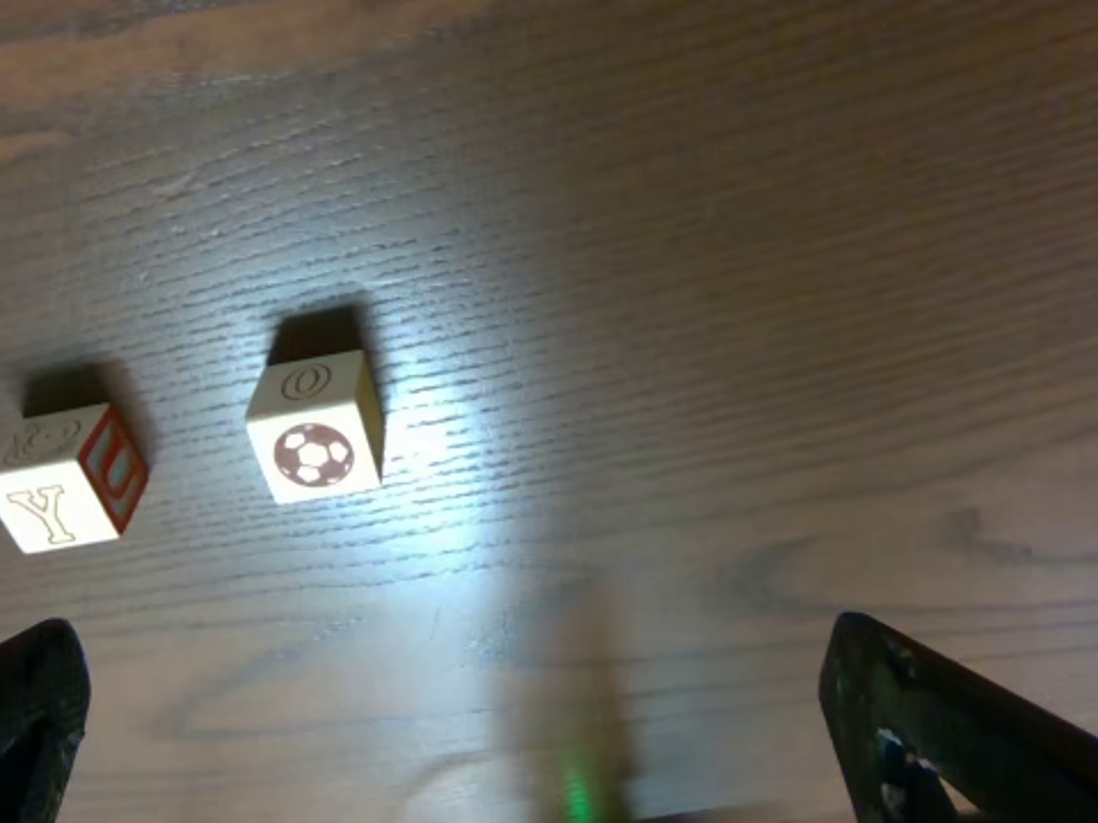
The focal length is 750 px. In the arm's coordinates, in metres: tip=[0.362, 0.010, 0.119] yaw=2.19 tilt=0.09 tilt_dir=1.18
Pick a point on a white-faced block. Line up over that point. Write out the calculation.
White-faced block: pixel (316, 424)
Spot straight below the gripper: (419, 308)
Gap right in the picture: about -0.028 m
Gap up in the picture: about -0.020 m
Picture right, in the arm's axes = (cos(yaw), sin(yaw)) = (cos(2.19), sin(2.19)) = (-0.580, 0.814)
Picture up, in the arm's axes = (-sin(yaw), cos(yaw)) = (-0.814, -0.580)
Move = gap right * picture right + gap up * picture up = -0.028 * (-0.580, 0.814) + (-0.020) * (-0.814, -0.580) = (0.033, -0.011) m
Goal = tip + move = (0.362, 0.010) + (0.033, -0.011) = (0.395, -0.001) m
Distance to move = sqrt(0.033^2 + (-0.011)^2) = 0.035 m
Lined up already (within 0.02 m)? 0.035 >= 0.02, so no
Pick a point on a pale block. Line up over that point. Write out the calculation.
Pale block: pixel (62, 478)
Spot straight below the gripper: (419, 308)
Gap right in the picture: about -0.098 m
Gap up in the picture: about -0.037 m
Picture right, in the arm's axes = (cos(yaw), sin(yaw)) = (cos(2.19), sin(2.19)) = (-0.580, 0.814)
Picture up, in the arm's axes = (-sin(yaw), cos(yaw)) = (-0.814, -0.580)
Move = gap right * picture right + gap up * picture up = -0.098 * (-0.580, 0.814) + (-0.037) * (-0.814, -0.580) = (0.087, -0.058) m
Goal = tip + move = (0.362, 0.010) + (0.087, -0.058) = (0.449, -0.048) m
Distance to move = sqrt(0.087^2 + (-0.058)^2) = 0.105 m
Lined up already (within 0.02 m)? 0.105 >= 0.02, so no
